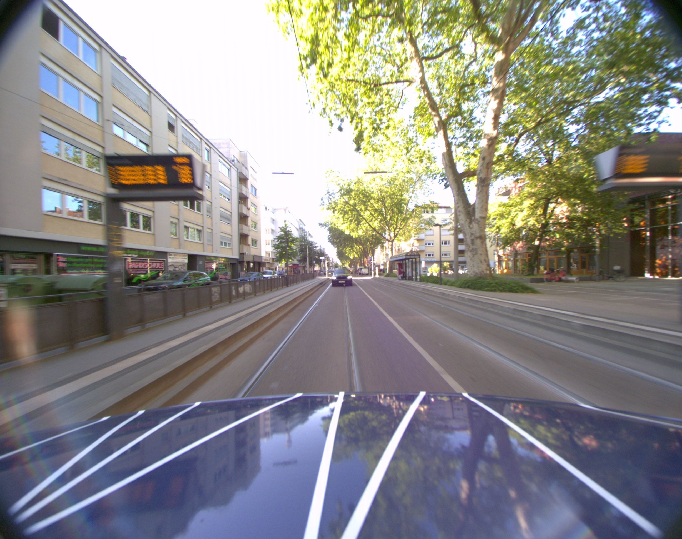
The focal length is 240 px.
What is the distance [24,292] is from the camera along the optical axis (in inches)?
314

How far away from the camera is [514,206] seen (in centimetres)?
2118

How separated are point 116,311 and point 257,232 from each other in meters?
35.0

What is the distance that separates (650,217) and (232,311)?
3379cm

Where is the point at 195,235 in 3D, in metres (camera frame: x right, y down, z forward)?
(-13.62, -3.36, 22.23)

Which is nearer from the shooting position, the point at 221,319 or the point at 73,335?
the point at 73,335

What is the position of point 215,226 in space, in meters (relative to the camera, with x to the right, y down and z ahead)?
(-13.41, -4.76, 25.21)

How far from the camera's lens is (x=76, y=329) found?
4.13 m

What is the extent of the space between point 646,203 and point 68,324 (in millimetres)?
36251

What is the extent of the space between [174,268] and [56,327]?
58.7 feet

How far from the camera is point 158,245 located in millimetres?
17537

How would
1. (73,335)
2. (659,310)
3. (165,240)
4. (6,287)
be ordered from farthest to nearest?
(165,240), (659,310), (6,287), (73,335)

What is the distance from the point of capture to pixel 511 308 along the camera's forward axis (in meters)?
7.72

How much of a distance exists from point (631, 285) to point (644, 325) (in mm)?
15563

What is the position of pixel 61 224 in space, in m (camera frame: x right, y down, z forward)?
(-13.58, -2.32, 11.59)

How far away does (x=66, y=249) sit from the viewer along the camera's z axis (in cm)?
1183

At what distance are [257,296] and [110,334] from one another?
358 inches

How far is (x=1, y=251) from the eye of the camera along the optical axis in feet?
31.5

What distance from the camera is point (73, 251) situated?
39.8 ft

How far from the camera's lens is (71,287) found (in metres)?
8.74

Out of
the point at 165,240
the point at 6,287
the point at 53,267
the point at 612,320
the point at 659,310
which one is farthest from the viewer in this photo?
the point at 165,240

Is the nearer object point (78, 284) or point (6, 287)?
point (6, 287)

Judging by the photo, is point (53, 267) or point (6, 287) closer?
point (6, 287)
